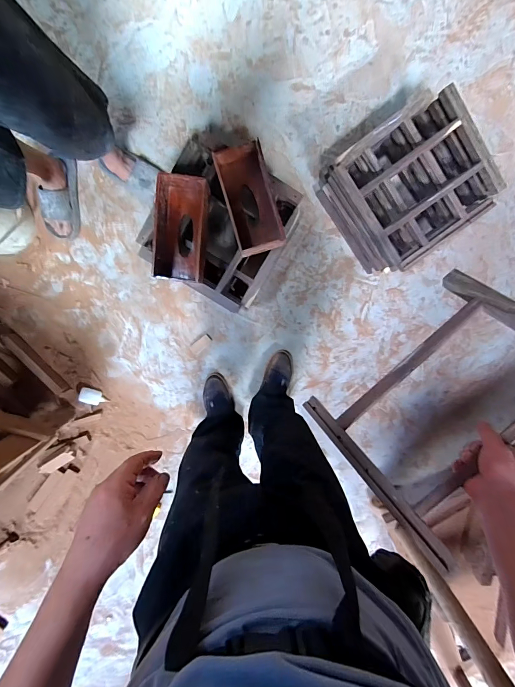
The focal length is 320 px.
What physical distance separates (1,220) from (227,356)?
80.3cm

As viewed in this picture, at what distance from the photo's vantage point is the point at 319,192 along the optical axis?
1108 mm

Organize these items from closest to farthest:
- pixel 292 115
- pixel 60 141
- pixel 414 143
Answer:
pixel 60 141
pixel 414 143
pixel 292 115

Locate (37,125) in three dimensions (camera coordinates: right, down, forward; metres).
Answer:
(-0.430, -0.424, 0.631)

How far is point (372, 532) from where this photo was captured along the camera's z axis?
1.354 meters

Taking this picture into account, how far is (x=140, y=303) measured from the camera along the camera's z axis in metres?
1.164

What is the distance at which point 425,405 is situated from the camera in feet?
4.112

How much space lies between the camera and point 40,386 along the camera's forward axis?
4.001 ft

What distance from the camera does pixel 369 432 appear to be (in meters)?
1.288

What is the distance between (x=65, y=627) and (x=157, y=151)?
47.91 inches

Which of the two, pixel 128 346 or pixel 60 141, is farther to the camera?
pixel 128 346

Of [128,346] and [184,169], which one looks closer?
[184,169]

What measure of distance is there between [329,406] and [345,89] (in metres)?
1.099

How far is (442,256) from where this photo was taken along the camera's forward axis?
1.143 metres

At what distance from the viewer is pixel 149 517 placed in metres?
0.350

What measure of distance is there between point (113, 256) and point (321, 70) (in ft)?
3.029

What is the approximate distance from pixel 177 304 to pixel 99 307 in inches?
11.08

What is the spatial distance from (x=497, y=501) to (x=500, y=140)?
4.033 feet

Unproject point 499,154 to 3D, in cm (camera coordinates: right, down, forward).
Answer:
(82.3, -64.2, 110.2)

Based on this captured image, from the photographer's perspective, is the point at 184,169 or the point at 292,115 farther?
the point at 292,115

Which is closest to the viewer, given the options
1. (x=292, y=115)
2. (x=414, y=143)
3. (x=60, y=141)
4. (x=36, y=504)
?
(x=60, y=141)

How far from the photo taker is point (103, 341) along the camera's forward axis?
3.864ft

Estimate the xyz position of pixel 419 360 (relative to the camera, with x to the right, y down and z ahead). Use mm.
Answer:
(296, 31, 591)
